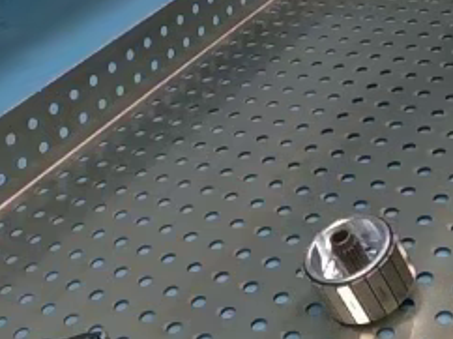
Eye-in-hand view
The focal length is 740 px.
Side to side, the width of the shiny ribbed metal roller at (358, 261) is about 36 mm.
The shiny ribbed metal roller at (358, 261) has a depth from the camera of 286 mm.
